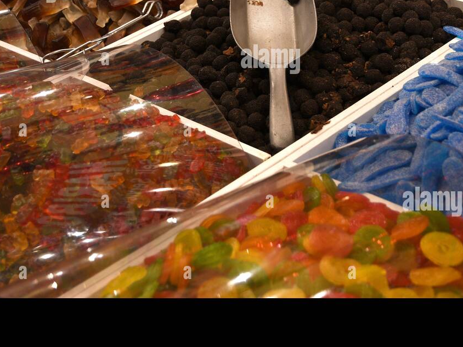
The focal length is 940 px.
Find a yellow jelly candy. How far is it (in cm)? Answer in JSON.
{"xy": [434, 276], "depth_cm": 65.6}
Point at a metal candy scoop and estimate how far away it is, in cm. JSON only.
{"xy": [272, 32], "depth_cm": 99.4}
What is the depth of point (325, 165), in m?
0.755
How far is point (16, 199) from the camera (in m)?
0.768
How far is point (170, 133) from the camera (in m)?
0.829
